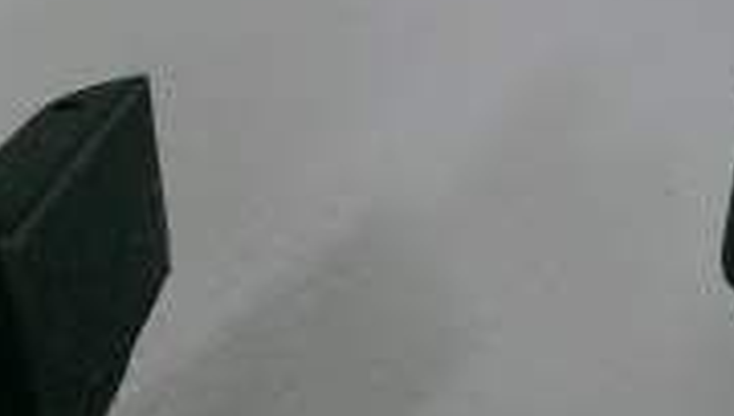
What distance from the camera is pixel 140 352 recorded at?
13.9 centimetres

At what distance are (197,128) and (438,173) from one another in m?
0.042

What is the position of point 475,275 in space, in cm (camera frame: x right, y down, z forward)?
(1.7, 1.1, 14.3)

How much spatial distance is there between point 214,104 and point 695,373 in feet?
0.297

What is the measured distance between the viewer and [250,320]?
141 mm

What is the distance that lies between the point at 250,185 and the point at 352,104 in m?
0.023

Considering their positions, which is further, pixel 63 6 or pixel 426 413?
pixel 63 6

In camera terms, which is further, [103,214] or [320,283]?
[320,283]

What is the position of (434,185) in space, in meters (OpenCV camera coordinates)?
(0.011, -0.004, 0.149)

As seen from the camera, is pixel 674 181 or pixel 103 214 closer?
pixel 103 214

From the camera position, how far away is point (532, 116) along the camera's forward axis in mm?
153

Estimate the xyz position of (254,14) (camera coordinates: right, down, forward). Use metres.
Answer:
(-0.020, -0.035, 0.160)

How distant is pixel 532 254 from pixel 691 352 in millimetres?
29

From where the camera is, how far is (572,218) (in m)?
0.147

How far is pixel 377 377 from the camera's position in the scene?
0.138 meters

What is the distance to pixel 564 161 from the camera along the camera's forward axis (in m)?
0.150

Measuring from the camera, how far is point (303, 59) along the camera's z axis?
0.514 feet

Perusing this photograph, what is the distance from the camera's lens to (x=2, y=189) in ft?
0.258

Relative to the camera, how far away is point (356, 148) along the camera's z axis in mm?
151

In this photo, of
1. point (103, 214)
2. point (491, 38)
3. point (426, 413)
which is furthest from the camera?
point (491, 38)

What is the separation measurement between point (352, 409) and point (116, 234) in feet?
0.189

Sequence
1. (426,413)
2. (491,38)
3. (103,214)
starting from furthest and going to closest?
(491,38) > (426,413) > (103,214)
